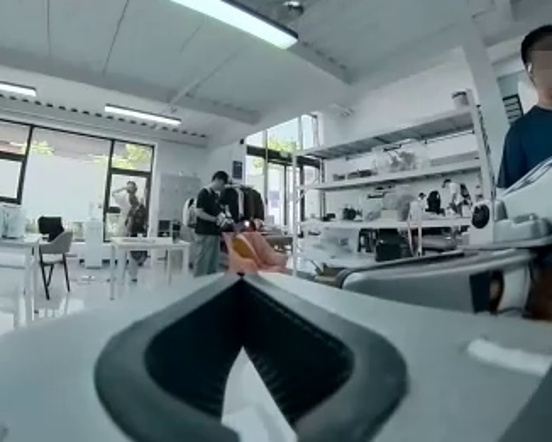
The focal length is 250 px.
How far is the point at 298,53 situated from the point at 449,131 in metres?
1.73

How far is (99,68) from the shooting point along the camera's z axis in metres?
2.39

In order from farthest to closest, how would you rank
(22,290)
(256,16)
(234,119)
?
1. (234,119)
2. (22,290)
3. (256,16)

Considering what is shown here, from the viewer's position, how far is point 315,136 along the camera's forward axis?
23.465ft

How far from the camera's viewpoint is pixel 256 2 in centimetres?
164.0

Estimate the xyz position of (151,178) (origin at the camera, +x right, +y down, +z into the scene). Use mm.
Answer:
(-2630, -807, 4986)

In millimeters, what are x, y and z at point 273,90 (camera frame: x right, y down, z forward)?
(2, -1898, 3429)

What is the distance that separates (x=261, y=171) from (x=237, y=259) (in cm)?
343.2

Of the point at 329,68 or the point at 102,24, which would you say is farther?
the point at 329,68

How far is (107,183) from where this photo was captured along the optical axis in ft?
14.90

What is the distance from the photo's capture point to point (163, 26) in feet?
6.00

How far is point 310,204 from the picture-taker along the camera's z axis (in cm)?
802.3

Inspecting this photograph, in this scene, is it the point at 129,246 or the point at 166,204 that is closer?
the point at 129,246

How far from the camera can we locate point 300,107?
11.856 ft

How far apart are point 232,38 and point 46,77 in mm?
2496

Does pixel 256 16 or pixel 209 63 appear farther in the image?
pixel 209 63

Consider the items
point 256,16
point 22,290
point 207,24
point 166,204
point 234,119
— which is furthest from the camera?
point 166,204

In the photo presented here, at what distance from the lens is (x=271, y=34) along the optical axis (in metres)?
1.67

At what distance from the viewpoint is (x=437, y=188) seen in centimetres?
449.8

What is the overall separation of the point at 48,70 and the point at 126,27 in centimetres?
140.6

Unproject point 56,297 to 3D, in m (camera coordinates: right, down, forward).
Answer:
(-2.508, 1.085, 2.474)

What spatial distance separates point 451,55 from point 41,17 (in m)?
4.30

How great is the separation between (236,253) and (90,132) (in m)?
3.95
